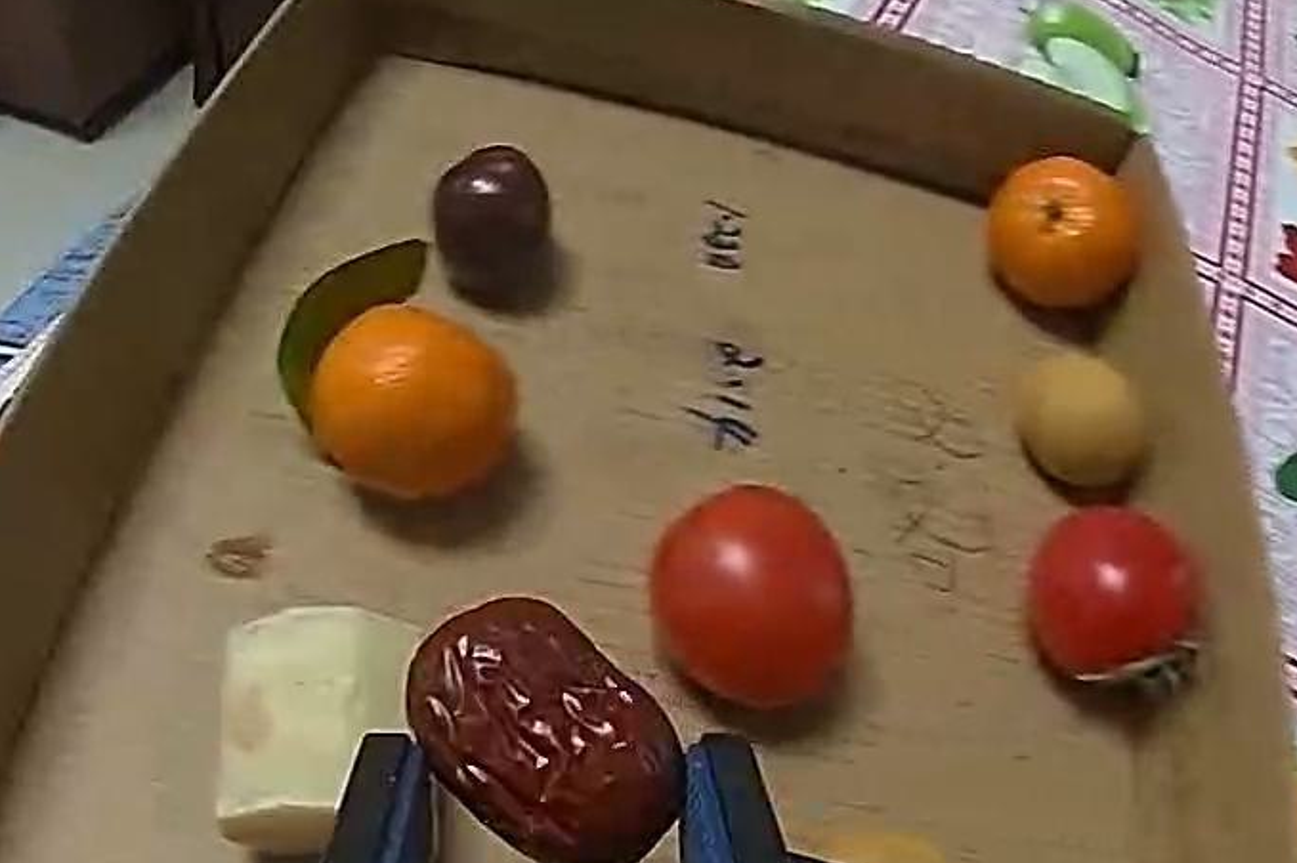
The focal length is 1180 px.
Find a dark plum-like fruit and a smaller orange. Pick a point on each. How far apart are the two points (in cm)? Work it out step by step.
Dark plum-like fruit: at (491, 212), depth ≈ 22.5 cm
Smaller orange: at (1064, 231), depth ≈ 24.4 cm
Offset in the image plane ≈ 12.7 cm
Depth offset = 24.4 - 22.5 = 1.9 cm
Straight-line distance = √(offset in the image plane² + depth offset²) = √(12.7² + 1.9²) = 12.8 cm
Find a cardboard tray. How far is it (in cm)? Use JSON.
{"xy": [153, 285], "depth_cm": 20.5}
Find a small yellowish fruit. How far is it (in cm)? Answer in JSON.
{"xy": [1080, 419], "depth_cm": 21.9}
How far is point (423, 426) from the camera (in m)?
0.187
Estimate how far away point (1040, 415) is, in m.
0.225
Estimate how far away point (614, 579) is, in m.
0.204
